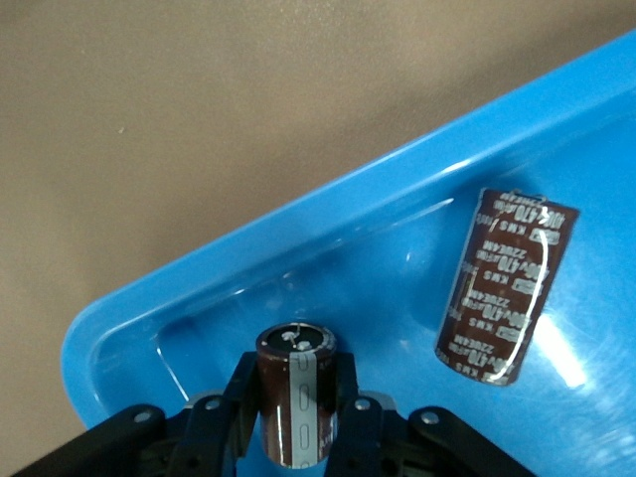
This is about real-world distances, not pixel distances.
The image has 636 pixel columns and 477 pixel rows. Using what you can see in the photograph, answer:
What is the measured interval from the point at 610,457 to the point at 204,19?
23.3 centimetres

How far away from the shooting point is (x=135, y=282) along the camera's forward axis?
0.444 ft

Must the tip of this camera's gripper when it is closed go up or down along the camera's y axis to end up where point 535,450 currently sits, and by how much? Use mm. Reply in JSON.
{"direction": "down", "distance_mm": 24}

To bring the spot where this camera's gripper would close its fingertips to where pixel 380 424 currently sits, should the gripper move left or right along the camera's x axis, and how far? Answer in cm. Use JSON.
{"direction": "right", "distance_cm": 2.7}

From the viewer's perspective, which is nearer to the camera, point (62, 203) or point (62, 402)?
point (62, 203)

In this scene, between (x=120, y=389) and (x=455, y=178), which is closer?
(x=455, y=178)

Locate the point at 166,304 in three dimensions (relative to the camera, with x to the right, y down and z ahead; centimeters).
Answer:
(-5.5, 2.2, 13.5)

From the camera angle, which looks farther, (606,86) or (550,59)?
(550,59)

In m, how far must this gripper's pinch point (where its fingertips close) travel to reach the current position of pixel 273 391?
0.032

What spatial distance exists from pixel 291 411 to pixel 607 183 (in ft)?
0.445

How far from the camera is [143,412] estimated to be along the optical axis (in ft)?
0.365

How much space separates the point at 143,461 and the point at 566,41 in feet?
0.601

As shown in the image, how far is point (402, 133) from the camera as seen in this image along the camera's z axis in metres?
0.141

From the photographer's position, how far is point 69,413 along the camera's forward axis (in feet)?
0.632

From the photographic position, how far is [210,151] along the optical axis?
15.2cm

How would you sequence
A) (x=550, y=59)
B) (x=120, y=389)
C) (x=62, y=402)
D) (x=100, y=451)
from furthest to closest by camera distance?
1. (x=62, y=402)
2. (x=120, y=389)
3. (x=550, y=59)
4. (x=100, y=451)

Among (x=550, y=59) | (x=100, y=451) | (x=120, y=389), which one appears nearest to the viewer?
(x=100, y=451)

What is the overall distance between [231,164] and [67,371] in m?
0.102

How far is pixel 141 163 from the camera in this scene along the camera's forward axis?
0.516ft

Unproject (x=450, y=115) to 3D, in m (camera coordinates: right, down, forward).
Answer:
(0.046, -0.045, 0.137)

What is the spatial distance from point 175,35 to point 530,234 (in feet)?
0.468

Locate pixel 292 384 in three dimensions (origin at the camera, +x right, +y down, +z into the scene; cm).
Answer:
(-1.0, 4.9, 13.2)

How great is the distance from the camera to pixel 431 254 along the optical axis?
5.76 inches

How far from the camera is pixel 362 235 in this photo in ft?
0.487

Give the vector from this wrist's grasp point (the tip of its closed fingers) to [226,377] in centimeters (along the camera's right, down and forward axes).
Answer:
(-3.2, -0.3, 0.5)

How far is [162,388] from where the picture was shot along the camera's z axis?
0.560ft
